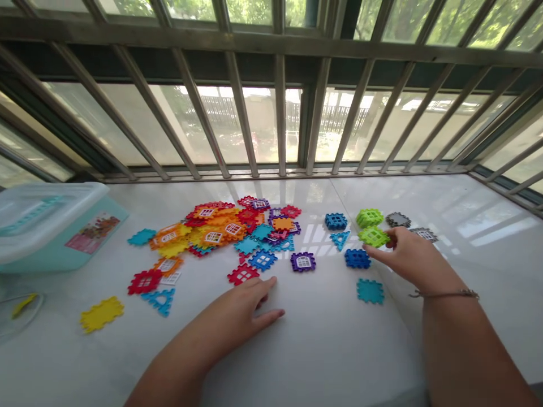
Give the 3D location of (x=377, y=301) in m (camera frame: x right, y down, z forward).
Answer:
(0.206, 0.252, 0.308)

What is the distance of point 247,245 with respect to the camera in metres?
0.43

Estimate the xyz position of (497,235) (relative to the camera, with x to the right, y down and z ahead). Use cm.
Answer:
(96.3, 17.8, 60.0)

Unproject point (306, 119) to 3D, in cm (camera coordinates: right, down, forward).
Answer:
(10.9, -33.8, 53.1)

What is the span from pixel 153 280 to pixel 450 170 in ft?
3.57

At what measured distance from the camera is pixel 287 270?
14.83 inches

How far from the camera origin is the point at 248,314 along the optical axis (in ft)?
0.83

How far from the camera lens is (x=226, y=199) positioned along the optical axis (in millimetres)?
724

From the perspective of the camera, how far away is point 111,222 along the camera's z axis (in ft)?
1.63

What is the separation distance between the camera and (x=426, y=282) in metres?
0.22

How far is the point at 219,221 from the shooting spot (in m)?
0.46

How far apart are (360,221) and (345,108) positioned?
847.4 centimetres

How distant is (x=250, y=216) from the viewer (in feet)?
1.63

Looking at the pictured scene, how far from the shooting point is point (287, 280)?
359 millimetres

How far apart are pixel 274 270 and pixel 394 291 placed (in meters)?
0.25
